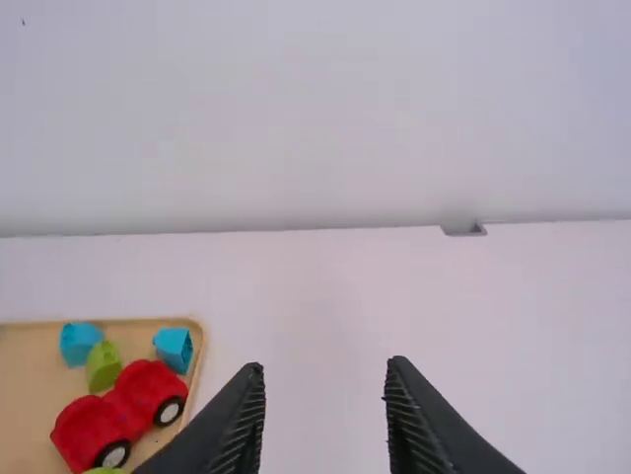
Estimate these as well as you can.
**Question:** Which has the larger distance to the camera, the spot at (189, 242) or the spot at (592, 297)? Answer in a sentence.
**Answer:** I'd go with the spot at (189, 242).

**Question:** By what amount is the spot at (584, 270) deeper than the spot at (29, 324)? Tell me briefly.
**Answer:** Estimated 3.9 in.

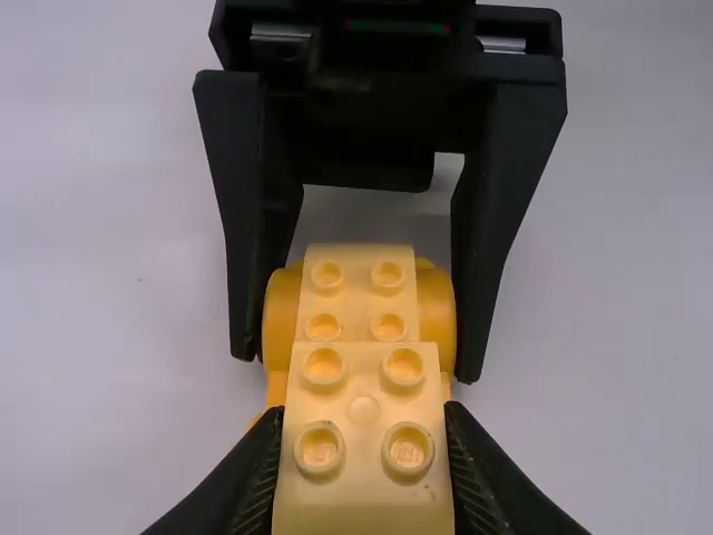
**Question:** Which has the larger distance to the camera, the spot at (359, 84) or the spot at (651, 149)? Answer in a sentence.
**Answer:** I'd go with the spot at (651, 149).

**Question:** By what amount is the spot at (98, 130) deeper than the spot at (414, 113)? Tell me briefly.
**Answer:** Estimated 3.8 in.

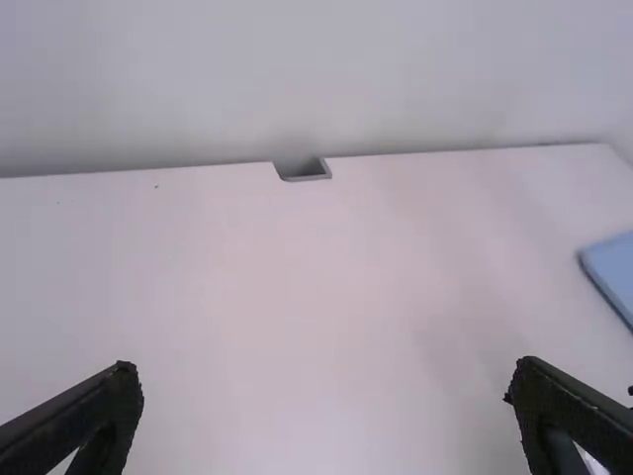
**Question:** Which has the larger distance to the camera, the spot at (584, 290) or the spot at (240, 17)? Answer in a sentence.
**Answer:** I'd go with the spot at (584, 290).

